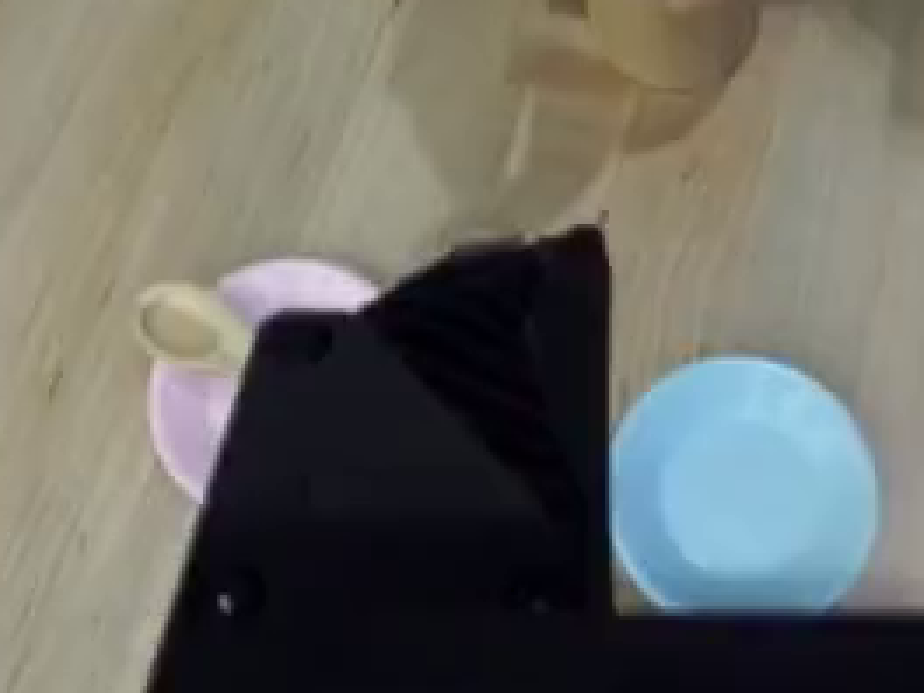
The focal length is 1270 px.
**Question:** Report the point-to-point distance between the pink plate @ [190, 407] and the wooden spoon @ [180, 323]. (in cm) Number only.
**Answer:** 2.5

